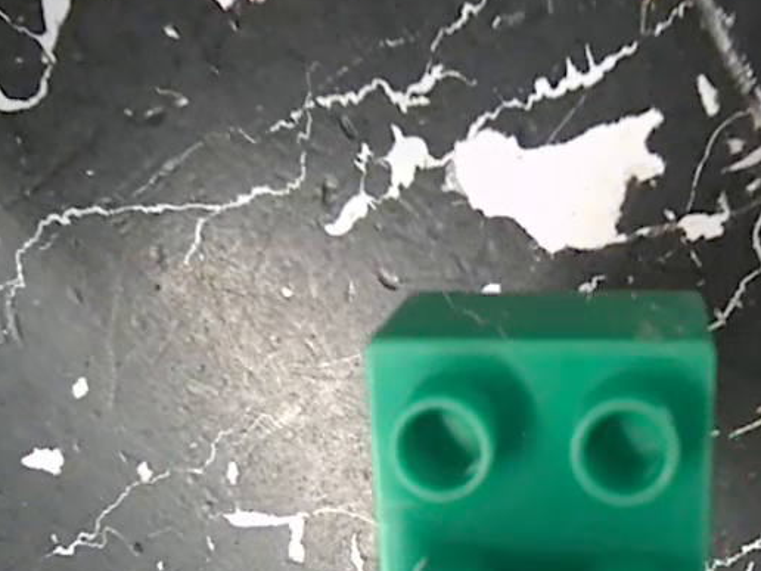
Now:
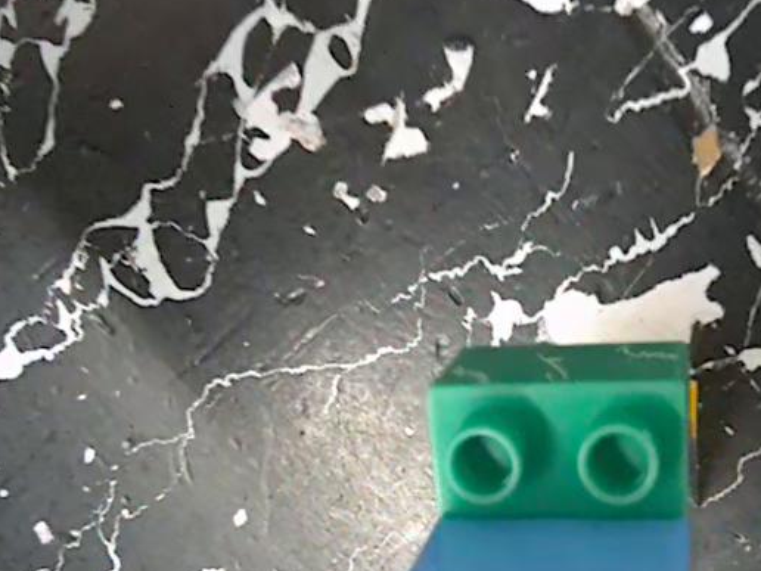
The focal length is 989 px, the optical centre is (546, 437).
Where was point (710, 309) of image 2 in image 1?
[649, 163]
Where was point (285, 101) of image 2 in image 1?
out of view
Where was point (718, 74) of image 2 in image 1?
out of view
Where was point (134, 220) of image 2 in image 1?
out of view
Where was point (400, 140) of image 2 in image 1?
out of view
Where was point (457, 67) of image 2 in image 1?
out of view
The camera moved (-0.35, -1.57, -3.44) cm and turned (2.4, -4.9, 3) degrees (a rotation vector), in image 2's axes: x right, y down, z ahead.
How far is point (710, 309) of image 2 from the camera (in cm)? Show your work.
In image 1: (649, 163)
Lens distortion: small, but non-square pixels can throw off triangulation
Estimated depth ~ 22.6 cm
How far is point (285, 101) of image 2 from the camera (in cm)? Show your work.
In image 1: out of view, so can't triangulate
Estimated depth ~ 22.6 cm
